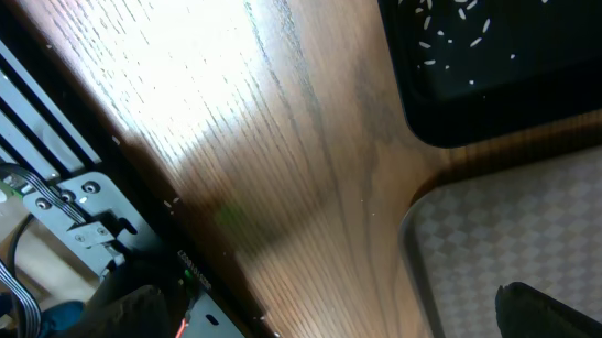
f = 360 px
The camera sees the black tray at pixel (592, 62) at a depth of 19.7 cm.
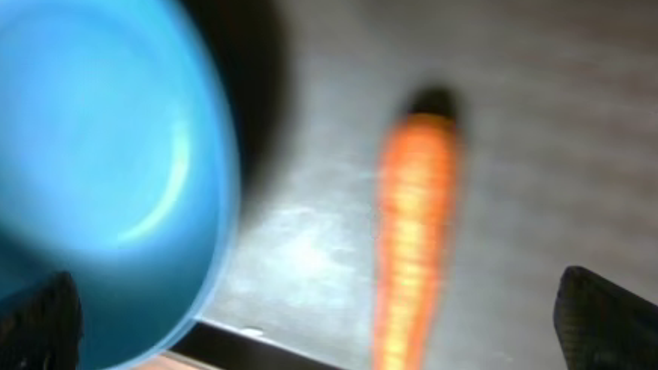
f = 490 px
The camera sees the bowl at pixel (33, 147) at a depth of 24.4 cm.
